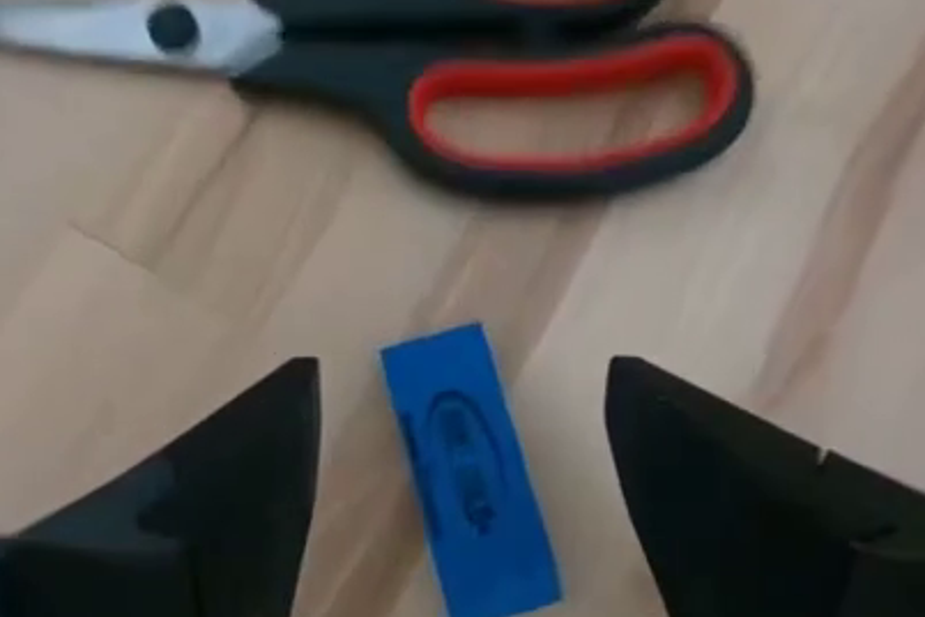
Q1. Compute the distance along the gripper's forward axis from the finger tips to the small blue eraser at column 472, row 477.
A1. About 0.4 inches.

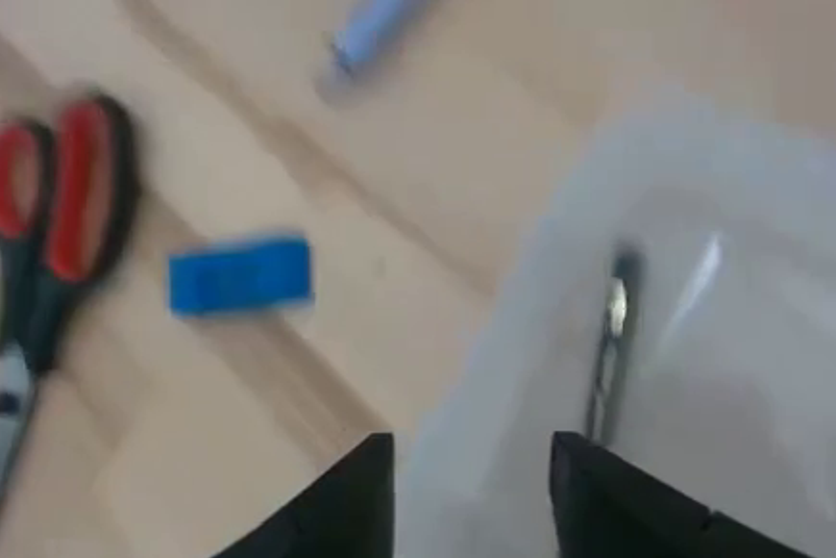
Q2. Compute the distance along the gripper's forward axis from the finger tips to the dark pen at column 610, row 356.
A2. About 1.8 inches.

